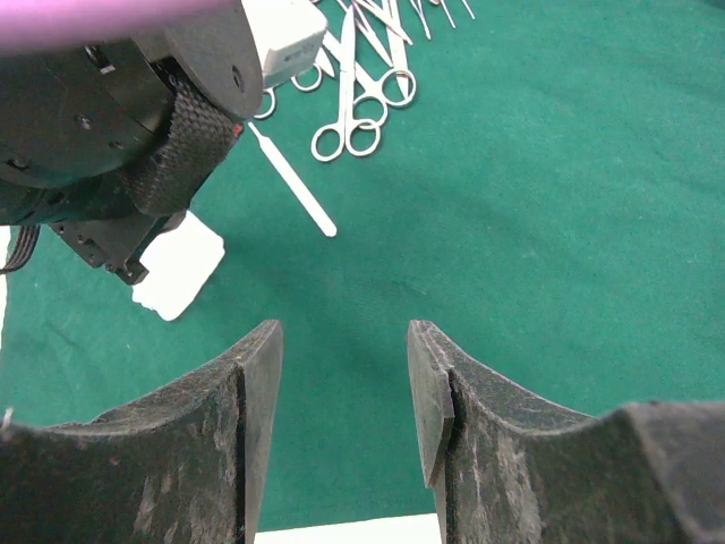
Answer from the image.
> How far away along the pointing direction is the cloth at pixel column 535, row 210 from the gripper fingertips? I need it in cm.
Approx. 12.0 centimeters.
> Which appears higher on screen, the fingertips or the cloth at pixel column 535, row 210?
The cloth at pixel column 535, row 210.
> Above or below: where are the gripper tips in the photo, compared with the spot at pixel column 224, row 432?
Above.
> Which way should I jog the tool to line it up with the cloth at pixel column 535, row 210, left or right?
Right.
